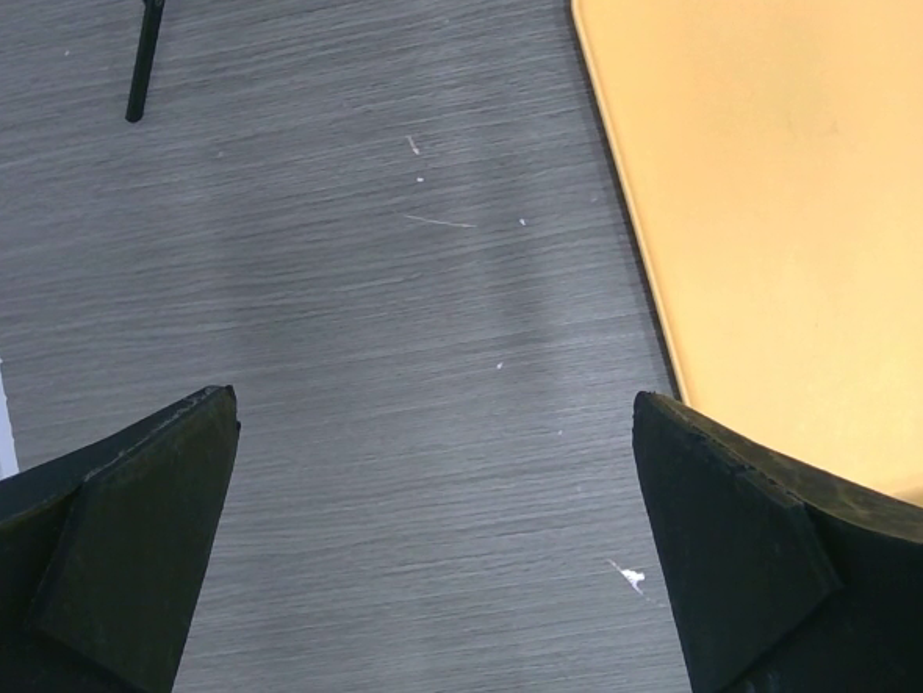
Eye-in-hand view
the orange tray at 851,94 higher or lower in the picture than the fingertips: Higher
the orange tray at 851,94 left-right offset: Right 19.8 cm
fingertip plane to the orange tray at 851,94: 20.7 cm
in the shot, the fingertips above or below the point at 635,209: Below
